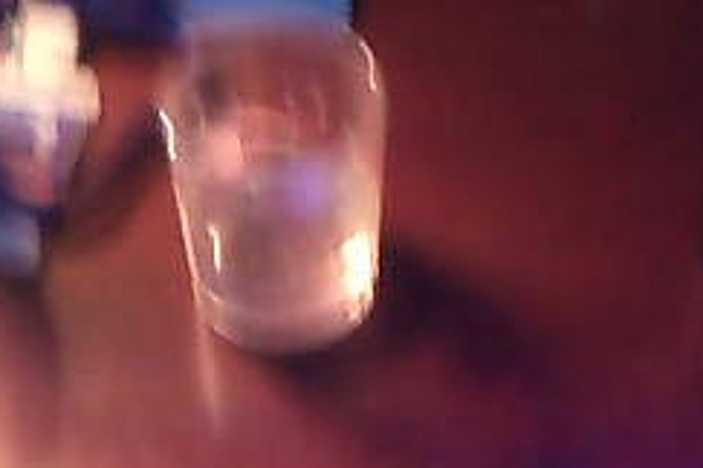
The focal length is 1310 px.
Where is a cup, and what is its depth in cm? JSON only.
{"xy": [273, 108], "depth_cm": 50.0}
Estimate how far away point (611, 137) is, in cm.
55.2
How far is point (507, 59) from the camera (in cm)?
58.3
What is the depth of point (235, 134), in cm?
50.3
